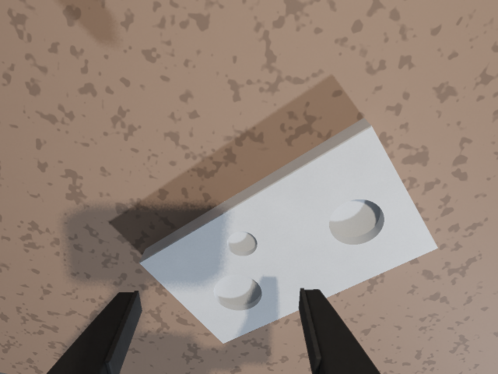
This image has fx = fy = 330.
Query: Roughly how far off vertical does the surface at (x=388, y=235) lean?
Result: 90 deg
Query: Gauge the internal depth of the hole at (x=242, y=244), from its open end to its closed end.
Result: 0.004m
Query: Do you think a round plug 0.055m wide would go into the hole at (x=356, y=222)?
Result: no
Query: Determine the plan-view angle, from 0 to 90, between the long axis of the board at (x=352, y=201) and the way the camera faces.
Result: 51 deg
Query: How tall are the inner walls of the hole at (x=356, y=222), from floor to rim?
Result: 0.007m
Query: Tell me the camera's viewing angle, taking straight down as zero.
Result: 27 deg
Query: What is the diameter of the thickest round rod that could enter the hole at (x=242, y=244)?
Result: 0.016m
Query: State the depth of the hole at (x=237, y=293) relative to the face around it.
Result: 0.004m
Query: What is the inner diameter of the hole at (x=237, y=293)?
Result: 0.028m
